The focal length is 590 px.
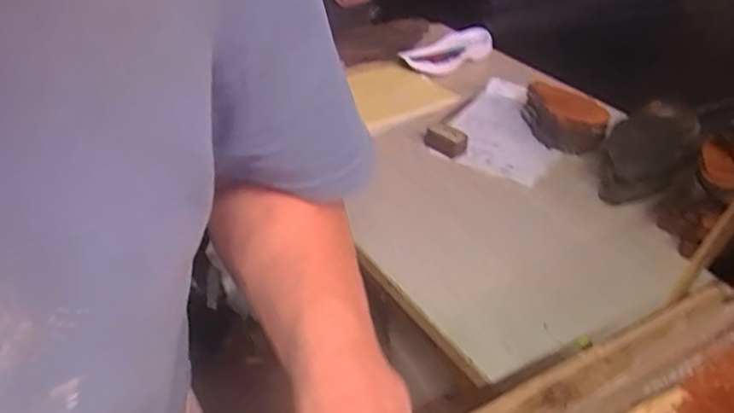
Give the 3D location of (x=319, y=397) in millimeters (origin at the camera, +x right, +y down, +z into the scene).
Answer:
(-20, 79, 246)

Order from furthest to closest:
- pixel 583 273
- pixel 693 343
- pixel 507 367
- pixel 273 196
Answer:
1. pixel 583 273
2. pixel 507 367
3. pixel 693 343
4. pixel 273 196

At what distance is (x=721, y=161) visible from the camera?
78.4 centimetres

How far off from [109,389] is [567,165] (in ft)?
2.920

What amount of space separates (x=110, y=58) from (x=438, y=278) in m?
0.604

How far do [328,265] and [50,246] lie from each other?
5.78 inches

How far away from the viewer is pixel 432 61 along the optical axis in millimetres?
1323

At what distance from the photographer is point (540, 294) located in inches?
29.06

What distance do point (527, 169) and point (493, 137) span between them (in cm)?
10.2

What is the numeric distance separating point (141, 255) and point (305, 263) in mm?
94

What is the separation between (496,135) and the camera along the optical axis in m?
1.064

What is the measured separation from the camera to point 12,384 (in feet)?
0.669

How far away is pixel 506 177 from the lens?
953mm

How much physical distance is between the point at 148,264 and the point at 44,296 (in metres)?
0.050

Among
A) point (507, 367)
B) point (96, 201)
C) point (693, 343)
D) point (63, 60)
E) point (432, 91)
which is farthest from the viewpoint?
point (432, 91)

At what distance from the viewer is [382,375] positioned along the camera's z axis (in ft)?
0.903

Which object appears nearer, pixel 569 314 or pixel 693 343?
pixel 693 343

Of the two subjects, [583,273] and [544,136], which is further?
[544,136]

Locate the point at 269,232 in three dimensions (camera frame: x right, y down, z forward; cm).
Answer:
(-5.5, 1.5, 33.4)

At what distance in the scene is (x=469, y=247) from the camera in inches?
31.67

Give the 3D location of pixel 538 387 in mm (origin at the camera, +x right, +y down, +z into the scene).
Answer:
(109, 115, 377)

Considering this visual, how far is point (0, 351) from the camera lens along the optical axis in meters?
0.195

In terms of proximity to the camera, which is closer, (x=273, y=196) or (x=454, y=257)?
(x=273, y=196)
